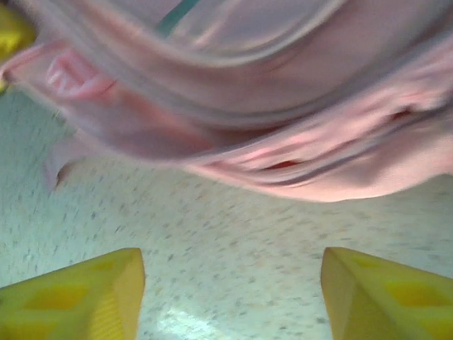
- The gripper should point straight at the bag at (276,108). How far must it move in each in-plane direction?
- 2.1 cm right and 2.0 cm up, then it's aligned.
